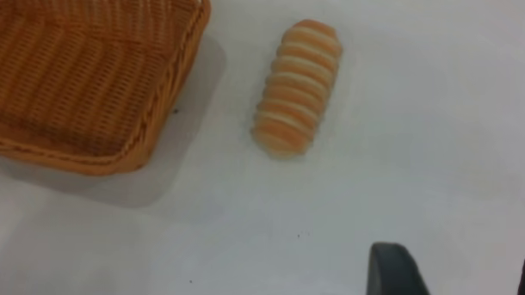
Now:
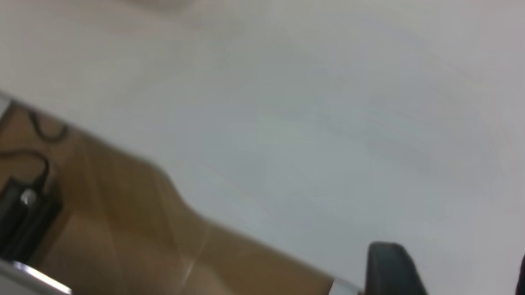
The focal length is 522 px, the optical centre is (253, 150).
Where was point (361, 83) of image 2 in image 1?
[353, 256]
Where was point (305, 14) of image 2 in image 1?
[284, 189]
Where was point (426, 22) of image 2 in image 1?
[407, 178]
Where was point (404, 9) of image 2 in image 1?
[381, 168]
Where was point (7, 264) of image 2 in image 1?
out of view
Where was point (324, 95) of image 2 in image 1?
[316, 276]
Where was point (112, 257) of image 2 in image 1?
out of view
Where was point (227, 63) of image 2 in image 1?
[213, 255]
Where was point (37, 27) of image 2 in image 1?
[22, 251]
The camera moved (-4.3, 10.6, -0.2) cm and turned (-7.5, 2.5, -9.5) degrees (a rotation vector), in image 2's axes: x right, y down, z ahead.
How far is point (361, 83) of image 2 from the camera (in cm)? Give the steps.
In image 1: (353, 256)
Lens distortion: small
Without the rotation = (353, 256) rotated by (7.5, -2.5, 9.5) degrees = (315, 199)
Disparity in y = 199 - 83 = 116 px
Pixels from centre = 199 - 150 = 49 px
Depth = (focal length * move down - pixels from centre * move ahead) / disparity = (522 * 10.6 - 49 * (-0.2)) / 116 = (5533.2 - (-9.8)) / 116 = 5543 / 116 = 47.8 cm
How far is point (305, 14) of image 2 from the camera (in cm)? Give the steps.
In image 1: (284, 189)
Lens distortion: small
Without the rotation = (284, 189) rotated by (7.5, -2.5, 9.5) degrees = (260, 124)
Disparity in y = 124 - 14 = 110 px
Pixels from centre = 124 - 150 = -26 px
Depth = (focal length * move down - pixels from centre * move ahead) / disparity = (522 * 10.6 - (-26) * (-0.2)) / 110 = (5533.2 - 5.2) / 110 = 5528 / 110 = 50.3 cm
